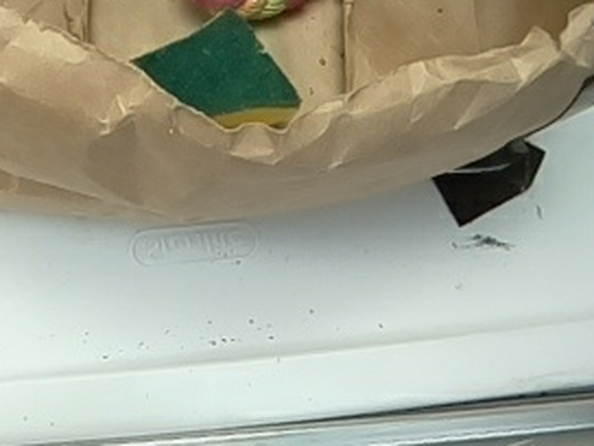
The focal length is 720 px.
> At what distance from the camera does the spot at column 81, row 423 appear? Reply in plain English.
Depth: 0.277 m.
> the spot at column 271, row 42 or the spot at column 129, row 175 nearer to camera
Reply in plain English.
The spot at column 129, row 175 is nearer.
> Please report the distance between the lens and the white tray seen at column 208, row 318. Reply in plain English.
Close to 0.296 m.
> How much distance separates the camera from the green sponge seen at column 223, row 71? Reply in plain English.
0.287 m from the camera.
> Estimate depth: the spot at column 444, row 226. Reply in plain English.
About 0.323 m from the camera.
